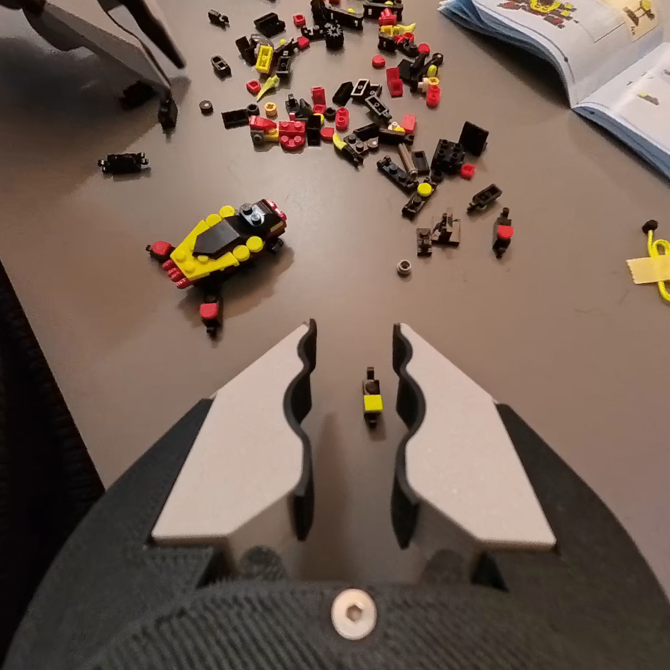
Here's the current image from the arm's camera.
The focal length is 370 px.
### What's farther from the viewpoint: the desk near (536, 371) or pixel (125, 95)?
pixel (125, 95)

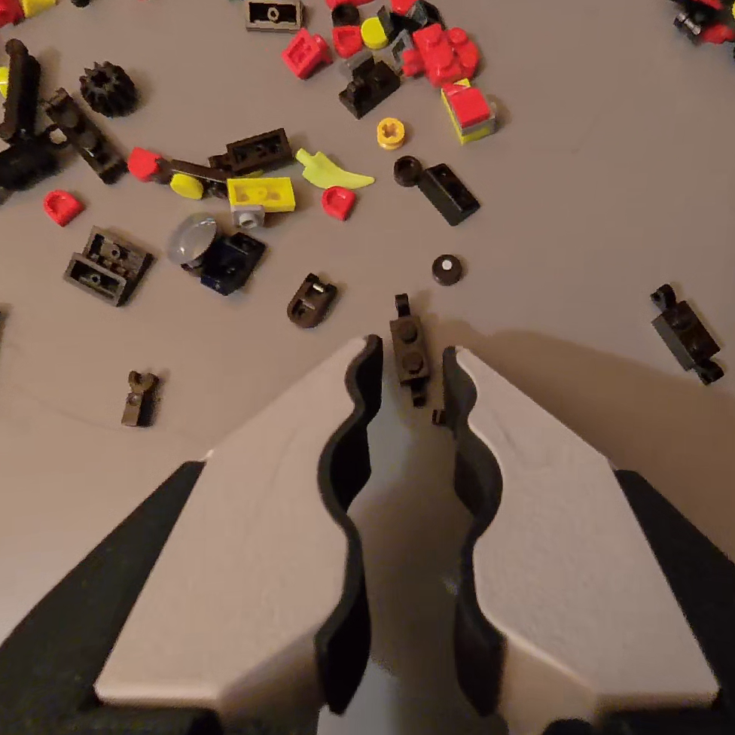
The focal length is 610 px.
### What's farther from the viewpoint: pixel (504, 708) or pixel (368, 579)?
pixel (368, 579)

